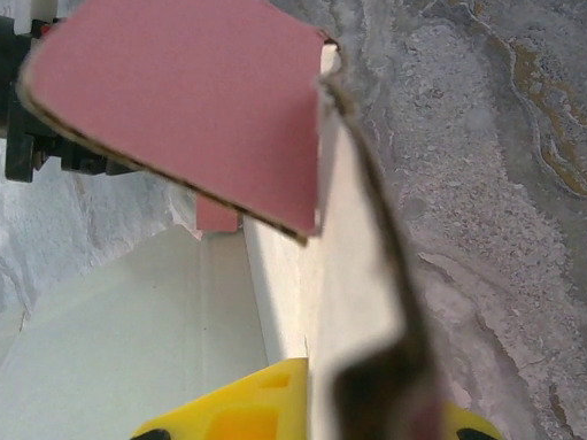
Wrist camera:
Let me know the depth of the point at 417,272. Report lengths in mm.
226 mm
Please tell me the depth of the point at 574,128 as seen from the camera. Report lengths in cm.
19.8 cm
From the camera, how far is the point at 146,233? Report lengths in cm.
33.3 cm
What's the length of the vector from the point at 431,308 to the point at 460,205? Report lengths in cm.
5.3 cm
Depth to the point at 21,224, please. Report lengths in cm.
42.1 cm
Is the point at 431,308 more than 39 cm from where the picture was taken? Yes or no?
no
